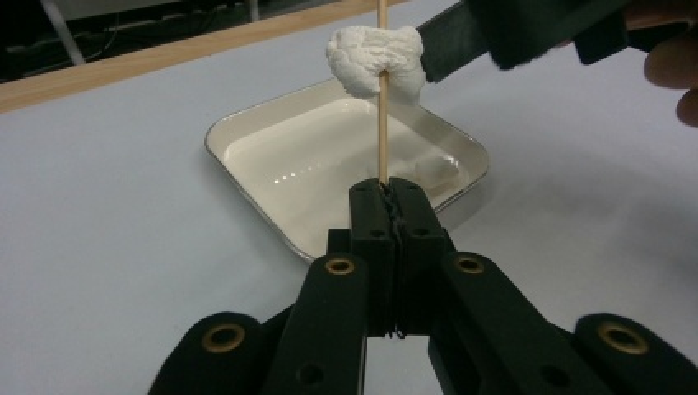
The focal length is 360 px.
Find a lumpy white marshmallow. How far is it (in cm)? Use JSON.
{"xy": [367, 50], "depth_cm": 13.1}
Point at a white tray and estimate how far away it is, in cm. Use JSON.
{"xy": [293, 148], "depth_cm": 26.1}
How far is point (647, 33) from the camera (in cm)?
14.8
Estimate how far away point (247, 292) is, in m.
0.183
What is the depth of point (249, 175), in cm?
24.0
